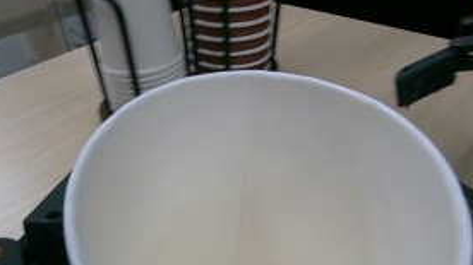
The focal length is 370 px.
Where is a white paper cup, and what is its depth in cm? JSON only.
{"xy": [268, 221], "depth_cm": 10.4}
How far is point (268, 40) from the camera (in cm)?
37.4
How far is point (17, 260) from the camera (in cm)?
6.2
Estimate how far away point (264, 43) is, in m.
0.368
